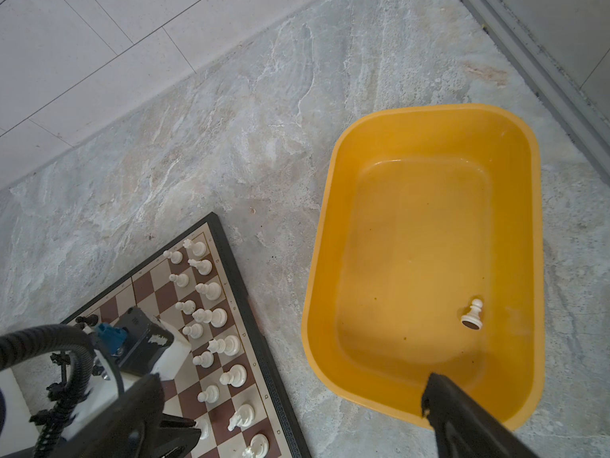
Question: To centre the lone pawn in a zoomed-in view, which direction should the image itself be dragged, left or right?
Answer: left

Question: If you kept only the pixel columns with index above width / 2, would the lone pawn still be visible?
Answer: yes

